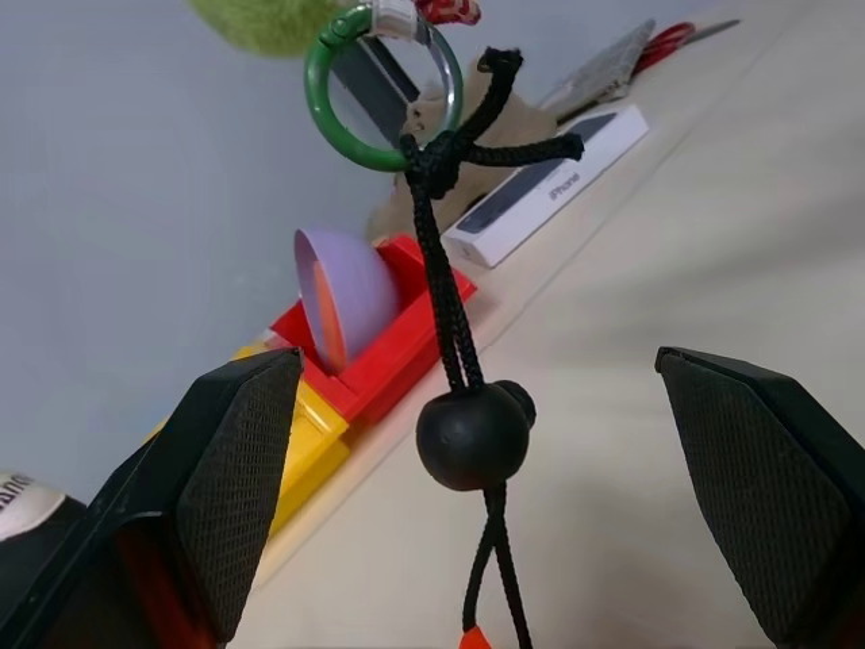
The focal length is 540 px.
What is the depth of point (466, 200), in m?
0.625
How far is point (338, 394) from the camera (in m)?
0.328
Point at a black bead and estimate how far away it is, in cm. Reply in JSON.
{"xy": [473, 433], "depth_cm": 9.1}
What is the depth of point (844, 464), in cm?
6.2
